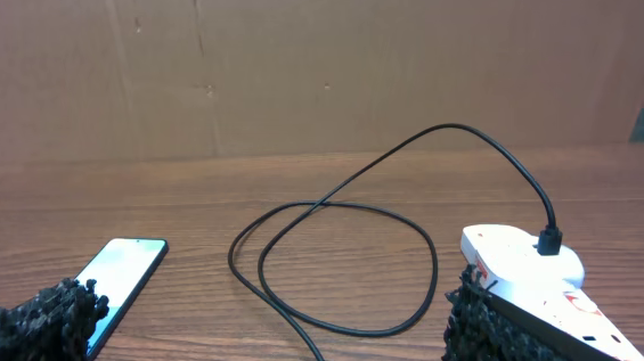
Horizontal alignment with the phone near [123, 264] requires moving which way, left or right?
Left
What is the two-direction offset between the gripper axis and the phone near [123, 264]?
Left: 16.4cm, then down: 18.9cm
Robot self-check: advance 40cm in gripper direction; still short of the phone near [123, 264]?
No
